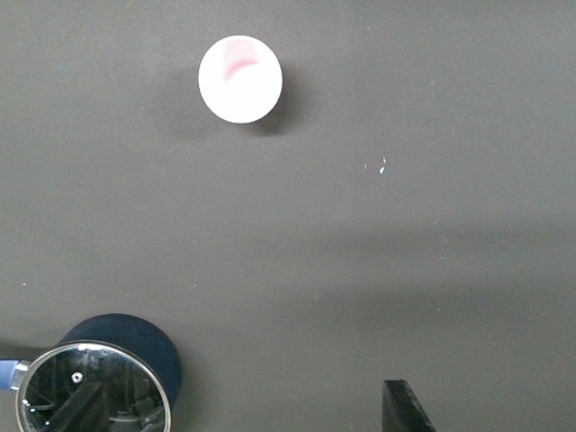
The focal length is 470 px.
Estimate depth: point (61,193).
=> 0.534 m
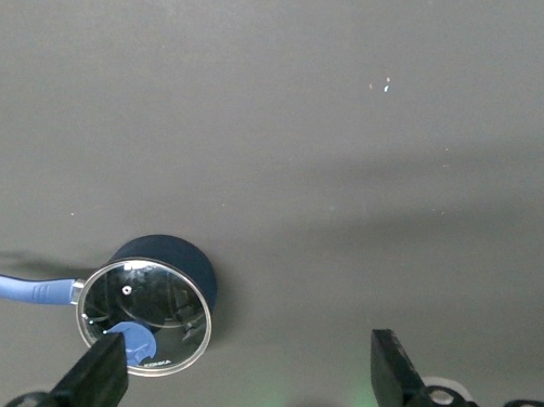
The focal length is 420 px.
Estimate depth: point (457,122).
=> 0.513 m
